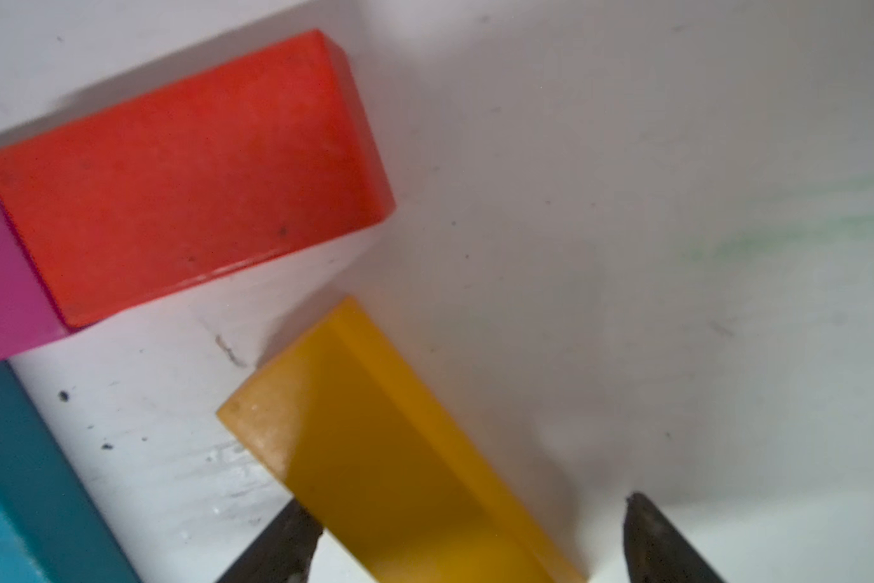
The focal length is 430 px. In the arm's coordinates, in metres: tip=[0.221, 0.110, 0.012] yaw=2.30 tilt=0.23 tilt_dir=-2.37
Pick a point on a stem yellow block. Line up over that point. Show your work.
Stem yellow block: pixel (336, 416)
Where the gripper would land: (461, 518)
Gap right in the image ≈ -0.022 m
Gap up in the image ≈ 0.031 m
Image right, in the arm's axes = (cos(yaw), sin(yaw)) = (cos(2.30), sin(2.30)) = (-0.666, 0.746)
Image up, in the arm's axes = (-sin(yaw), cos(yaw)) = (-0.746, -0.666)
Move = gap right × image right + gap up × image up = -0.022 × (-0.666, 0.746) + 0.031 × (-0.746, -0.666) = (-0.008, -0.037) m
Target = tip + move = (0.221, 0.110) + (-0.008, -0.037) = (0.213, 0.073) m
Distance to move = √((-0.008)² + (-0.037)²) = 0.038 m
Lined up before moving (within 0.02 m)? 0.038 ≥ 0.02, so no
